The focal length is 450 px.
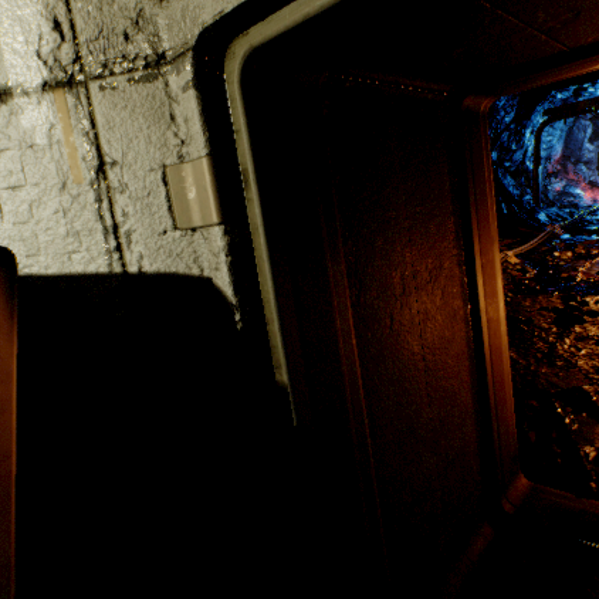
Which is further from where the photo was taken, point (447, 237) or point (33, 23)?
point (447, 237)

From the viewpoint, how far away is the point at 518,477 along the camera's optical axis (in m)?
2.87

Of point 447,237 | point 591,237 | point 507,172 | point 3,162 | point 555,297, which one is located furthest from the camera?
point 507,172

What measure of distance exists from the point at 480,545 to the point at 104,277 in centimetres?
237

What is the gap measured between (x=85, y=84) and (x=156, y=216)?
0.42 meters

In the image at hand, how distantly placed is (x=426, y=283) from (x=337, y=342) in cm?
75

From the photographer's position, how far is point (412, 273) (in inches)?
80.1

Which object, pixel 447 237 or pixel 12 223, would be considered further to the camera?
pixel 447 237

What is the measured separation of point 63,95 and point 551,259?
33.3ft

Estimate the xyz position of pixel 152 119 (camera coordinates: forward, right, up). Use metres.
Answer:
(1.28, -0.42, 0.52)

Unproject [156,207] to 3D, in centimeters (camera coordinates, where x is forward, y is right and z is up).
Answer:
(133, -42, 27)

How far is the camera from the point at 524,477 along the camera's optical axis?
114 inches

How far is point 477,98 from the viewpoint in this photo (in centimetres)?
230

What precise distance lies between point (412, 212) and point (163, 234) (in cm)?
116

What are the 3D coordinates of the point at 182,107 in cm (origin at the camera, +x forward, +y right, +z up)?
(126, -33, 55)

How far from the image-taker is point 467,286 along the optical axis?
96.3 inches

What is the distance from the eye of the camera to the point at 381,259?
1855 mm

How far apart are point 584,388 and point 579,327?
168cm

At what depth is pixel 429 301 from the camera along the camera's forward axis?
7.05ft

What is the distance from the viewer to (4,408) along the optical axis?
103 cm

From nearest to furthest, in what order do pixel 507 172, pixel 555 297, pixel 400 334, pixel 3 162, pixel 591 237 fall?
1. pixel 3 162
2. pixel 400 334
3. pixel 555 297
4. pixel 591 237
5. pixel 507 172

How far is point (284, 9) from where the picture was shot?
1073 mm

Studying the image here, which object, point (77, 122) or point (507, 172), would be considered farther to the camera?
point (507, 172)
